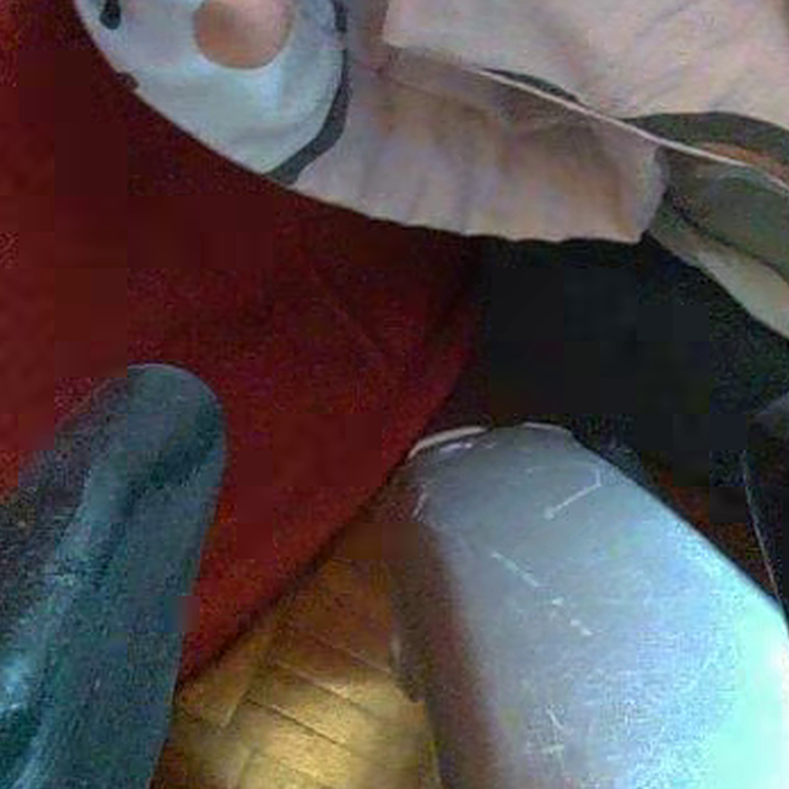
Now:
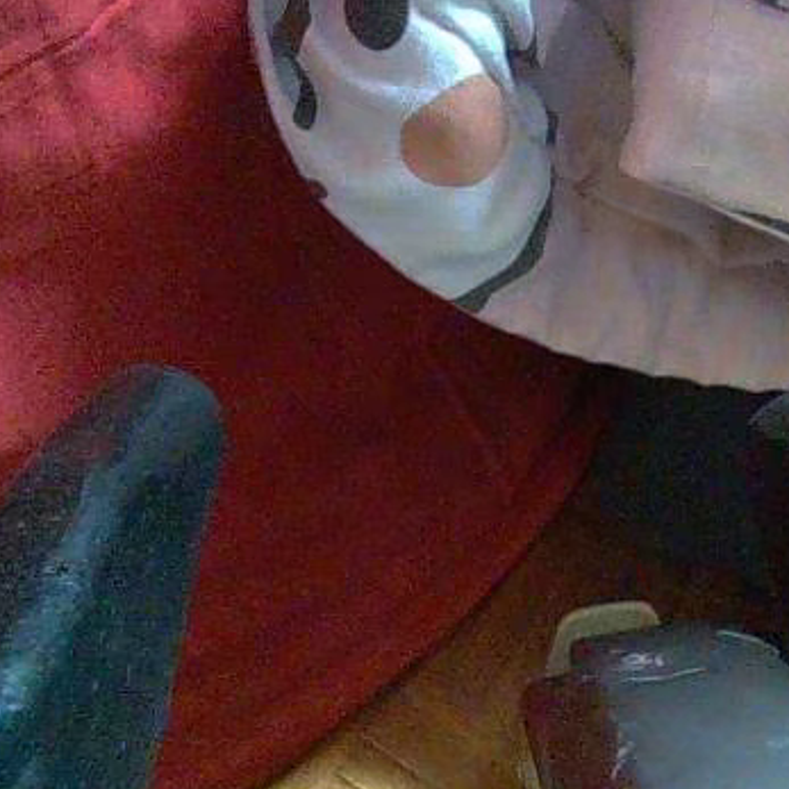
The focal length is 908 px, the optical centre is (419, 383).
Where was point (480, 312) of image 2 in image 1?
[295, 184]
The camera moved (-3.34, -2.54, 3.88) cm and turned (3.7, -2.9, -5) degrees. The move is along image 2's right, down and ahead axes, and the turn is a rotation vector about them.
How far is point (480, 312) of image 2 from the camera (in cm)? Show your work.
Match in image 1: (295, 184)
Lens distortion: small
Without the rotation = (295, 184) rotated by (-3.7, 2.9, 5) degrees = (358, 238)
Disparity in x = 358 - 480 = -122 px
Pixels from centre = 358 - 419 = -61 px
Depth = (focal length * move right - pixels from centre * move ahead) / disparity = (908 * (-3.34) - (-61) * 3.88) / (-122) = (-3032.72 - (-236.68)) / (-122) = -2796.04 / (-122) = 22.9 cm
